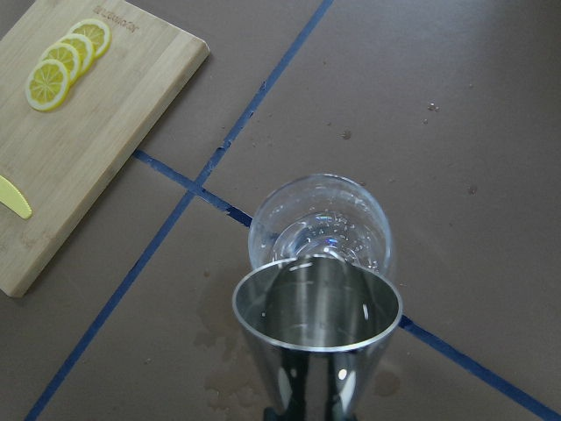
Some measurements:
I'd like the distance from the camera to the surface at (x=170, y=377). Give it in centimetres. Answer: 36.8 centimetres.
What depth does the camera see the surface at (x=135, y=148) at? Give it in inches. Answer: 17.2 inches.
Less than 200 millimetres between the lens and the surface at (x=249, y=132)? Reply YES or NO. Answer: NO.
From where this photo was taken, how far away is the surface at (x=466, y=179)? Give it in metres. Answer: 0.374 metres.
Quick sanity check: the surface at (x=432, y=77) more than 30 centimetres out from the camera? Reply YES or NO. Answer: YES.
